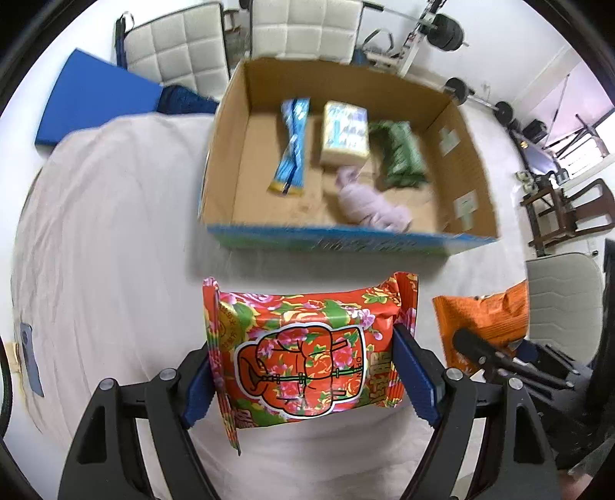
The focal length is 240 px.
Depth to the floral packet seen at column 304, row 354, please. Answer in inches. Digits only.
3.7
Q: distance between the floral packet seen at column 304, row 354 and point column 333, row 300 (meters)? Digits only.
0.028
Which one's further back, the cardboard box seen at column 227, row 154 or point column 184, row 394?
cardboard box seen at column 227, row 154
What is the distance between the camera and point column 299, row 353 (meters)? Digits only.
0.093
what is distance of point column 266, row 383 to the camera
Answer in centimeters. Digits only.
9.2
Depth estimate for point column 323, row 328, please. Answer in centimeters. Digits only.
9.5
